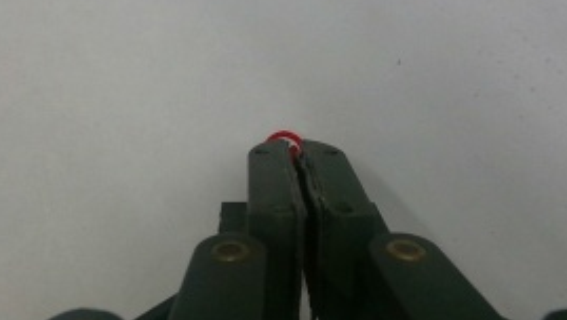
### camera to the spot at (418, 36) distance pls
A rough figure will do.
Around 5 in.

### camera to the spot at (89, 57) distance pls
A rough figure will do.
Around 5 in.

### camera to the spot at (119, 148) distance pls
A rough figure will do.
Around 5 in.

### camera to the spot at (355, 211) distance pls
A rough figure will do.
Around 3 in.

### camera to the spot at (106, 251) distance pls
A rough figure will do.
Around 4 in.

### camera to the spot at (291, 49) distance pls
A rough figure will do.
Around 5 in.

